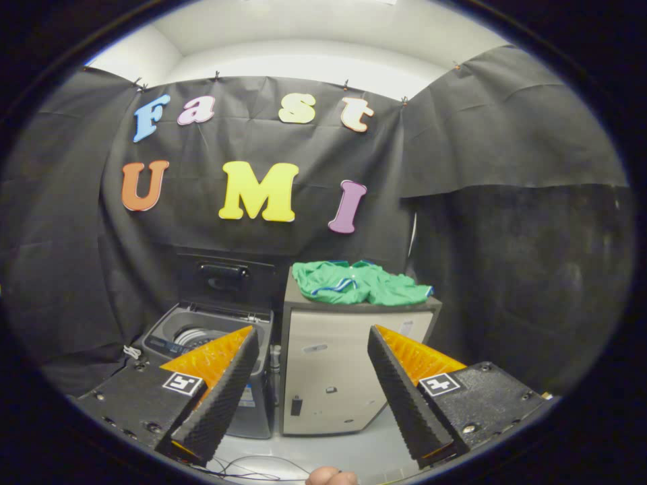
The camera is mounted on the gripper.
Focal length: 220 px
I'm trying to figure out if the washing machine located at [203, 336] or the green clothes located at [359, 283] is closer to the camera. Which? The green clothes.
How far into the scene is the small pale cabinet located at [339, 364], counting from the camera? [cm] About 48.8 centimeters.
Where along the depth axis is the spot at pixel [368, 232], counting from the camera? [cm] About 109.0 centimeters.
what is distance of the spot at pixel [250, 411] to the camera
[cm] About 53.7 centimeters.
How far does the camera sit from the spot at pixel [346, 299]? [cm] About 44.2 centimeters.
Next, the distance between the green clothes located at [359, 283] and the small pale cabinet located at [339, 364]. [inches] About 9.9 inches.
